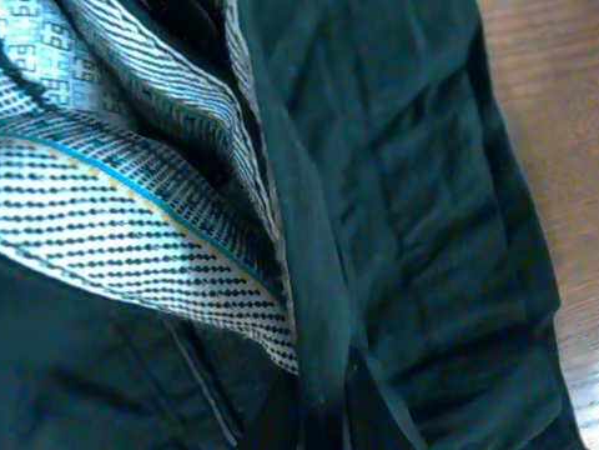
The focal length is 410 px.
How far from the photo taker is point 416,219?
176 mm

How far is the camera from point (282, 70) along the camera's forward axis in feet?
0.554

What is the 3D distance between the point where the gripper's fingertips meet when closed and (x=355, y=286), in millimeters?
83

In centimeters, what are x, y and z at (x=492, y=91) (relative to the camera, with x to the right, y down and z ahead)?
(8.8, -6.1, 17.8)

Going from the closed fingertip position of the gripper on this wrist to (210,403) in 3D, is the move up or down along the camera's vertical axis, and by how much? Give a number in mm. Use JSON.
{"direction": "down", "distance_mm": 41}

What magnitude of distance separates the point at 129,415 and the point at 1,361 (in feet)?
0.181

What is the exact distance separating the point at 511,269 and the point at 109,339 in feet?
0.579

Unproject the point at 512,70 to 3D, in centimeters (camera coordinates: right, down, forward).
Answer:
(10.0, -7.2, 18.2)

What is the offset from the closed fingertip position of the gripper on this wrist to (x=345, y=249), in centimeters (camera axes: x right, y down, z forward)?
(1.4, -2.3, 7.9)

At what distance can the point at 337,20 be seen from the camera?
0.574ft

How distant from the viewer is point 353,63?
0.173 metres

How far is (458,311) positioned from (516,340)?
0.030m

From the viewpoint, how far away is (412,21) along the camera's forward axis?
17.5cm

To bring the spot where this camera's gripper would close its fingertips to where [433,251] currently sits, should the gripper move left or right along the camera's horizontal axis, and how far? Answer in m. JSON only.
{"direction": "right", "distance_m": 0.054}

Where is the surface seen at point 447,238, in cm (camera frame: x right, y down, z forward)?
(6.6, 0.6, 17.7)

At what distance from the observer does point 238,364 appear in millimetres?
173

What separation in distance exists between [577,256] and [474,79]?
0.328 ft

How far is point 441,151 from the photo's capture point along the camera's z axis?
0.175 meters

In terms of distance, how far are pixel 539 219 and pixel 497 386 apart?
8.1 centimetres

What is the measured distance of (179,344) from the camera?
0.171 meters

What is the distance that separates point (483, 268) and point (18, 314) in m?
0.197

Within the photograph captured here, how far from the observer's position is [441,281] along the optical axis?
0.583 ft
